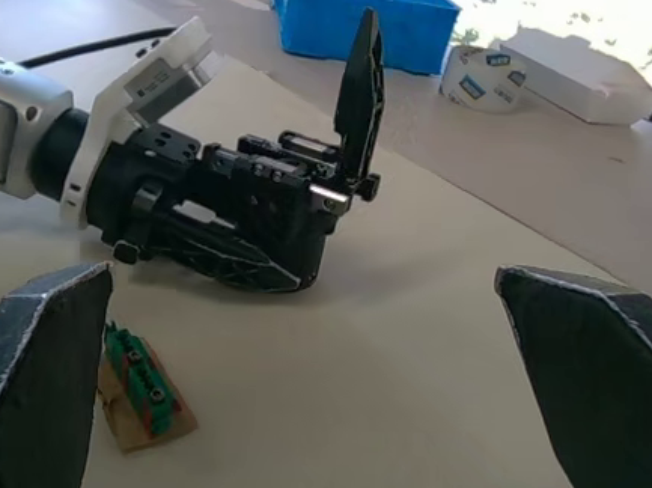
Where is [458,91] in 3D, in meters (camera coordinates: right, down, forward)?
(0.138, -0.161, 0.626)

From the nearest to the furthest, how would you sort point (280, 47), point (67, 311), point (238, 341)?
1. point (67, 311)
2. point (238, 341)
3. point (280, 47)

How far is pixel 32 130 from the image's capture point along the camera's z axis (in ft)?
0.862

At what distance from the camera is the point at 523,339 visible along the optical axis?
0.326 ft

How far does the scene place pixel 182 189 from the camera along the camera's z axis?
28.1cm

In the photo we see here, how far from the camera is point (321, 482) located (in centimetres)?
20.9

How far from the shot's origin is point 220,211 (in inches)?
11.22

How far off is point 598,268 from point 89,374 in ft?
1.154

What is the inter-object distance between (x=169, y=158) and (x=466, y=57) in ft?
1.416

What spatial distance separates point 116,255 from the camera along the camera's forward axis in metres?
0.280

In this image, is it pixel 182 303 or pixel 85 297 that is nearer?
pixel 85 297

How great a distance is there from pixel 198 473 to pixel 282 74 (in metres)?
0.459

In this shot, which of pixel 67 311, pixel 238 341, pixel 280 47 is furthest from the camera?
pixel 280 47

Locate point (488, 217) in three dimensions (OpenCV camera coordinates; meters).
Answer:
(0.109, -0.018, 0.408)

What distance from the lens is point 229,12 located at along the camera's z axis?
75.4 centimetres

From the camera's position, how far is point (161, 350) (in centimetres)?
24.4

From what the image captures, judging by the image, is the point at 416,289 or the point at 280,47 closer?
the point at 416,289

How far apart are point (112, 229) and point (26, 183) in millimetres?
51

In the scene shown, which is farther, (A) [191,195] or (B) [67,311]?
(A) [191,195]

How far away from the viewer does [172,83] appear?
0.264 meters

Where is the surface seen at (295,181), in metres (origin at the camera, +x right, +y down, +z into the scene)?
(-0.014, -0.028, 0.268)

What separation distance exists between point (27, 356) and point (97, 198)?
0.221m

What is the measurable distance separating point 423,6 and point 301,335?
0.511 meters
